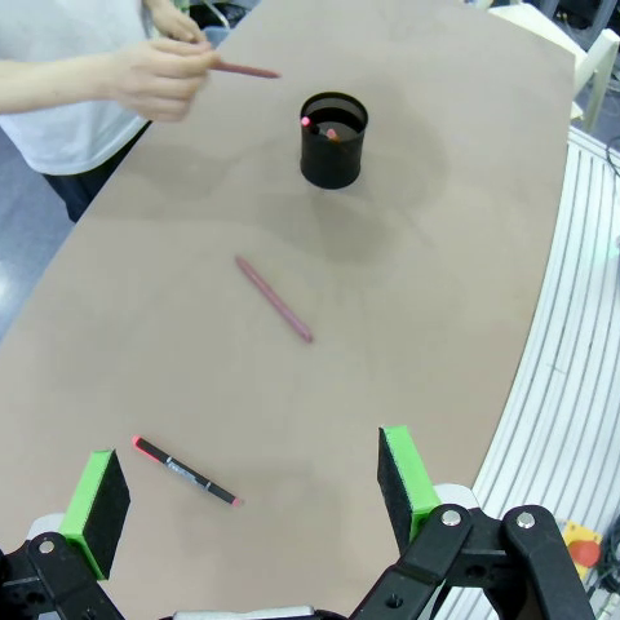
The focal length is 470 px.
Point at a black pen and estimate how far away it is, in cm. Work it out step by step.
Location: (186, 472)
Endpoints: (133, 439), (236, 504)
Size in pixels = √((236 − 133)² + (504 − 439)²) = 122 px
True size ≈ 13.8 cm
Distance from the camera = focal length × true size / size in pixels = 470 × 13.8 / 122 = 53.2 cm
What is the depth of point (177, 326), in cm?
56.5
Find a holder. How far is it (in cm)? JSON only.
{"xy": [332, 137], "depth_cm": 55.7}
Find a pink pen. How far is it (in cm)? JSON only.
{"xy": [274, 297], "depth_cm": 55.7}
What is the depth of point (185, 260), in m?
0.592
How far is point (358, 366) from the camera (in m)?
0.524
